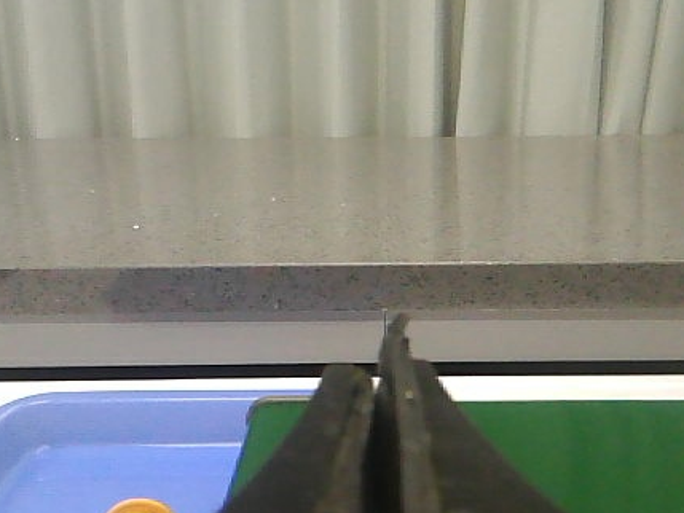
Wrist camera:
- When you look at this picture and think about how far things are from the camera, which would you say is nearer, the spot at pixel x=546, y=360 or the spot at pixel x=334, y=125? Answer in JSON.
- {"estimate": "spot at pixel x=546, y=360"}
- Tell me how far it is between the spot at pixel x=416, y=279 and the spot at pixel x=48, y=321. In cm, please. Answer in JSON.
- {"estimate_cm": 29.1}
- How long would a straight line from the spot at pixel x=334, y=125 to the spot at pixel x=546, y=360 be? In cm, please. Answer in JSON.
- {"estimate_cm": 68.2}
